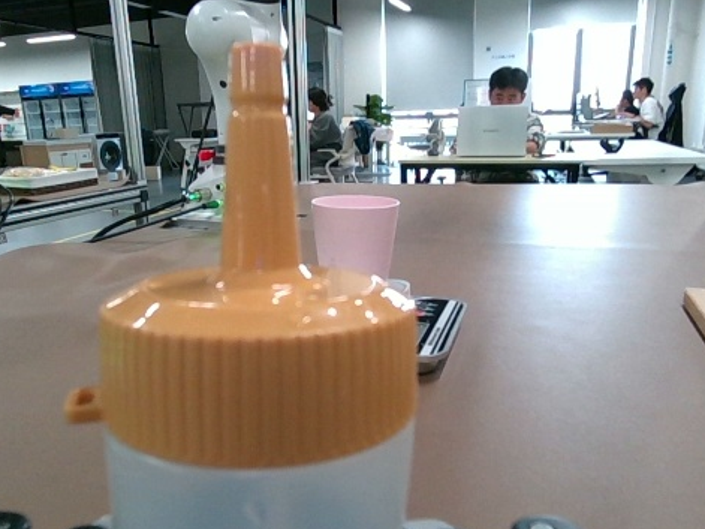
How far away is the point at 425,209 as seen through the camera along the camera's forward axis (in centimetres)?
122.3

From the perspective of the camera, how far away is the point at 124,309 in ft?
0.26

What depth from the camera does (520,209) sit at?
1223 millimetres

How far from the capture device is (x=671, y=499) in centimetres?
29.7

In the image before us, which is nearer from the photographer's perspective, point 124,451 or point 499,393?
point 124,451

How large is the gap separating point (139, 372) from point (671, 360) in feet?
1.59

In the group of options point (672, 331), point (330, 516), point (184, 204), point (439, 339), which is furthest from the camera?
point (184, 204)

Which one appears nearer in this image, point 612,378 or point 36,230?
point 612,378

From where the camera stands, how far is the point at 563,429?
0.36 meters

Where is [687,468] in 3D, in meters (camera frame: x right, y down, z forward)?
(0.184, 0.112, 0.323)

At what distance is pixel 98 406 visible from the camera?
82mm

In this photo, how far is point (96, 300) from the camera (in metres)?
0.64

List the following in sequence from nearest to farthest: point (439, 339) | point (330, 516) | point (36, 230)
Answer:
point (330, 516), point (439, 339), point (36, 230)

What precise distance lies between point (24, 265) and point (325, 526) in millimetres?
864

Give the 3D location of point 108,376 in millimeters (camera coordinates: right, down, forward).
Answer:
(-34, 16, 78)

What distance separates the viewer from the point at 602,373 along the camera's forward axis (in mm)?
441

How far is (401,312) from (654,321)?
0.55 metres

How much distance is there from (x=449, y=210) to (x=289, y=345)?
46.11 inches

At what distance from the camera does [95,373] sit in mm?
450

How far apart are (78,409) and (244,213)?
0.04 metres

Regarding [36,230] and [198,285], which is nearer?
[198,285]

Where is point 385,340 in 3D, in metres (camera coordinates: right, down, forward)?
(0.004, 0.010, 0.079)

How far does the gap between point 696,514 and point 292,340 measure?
0.30 meters
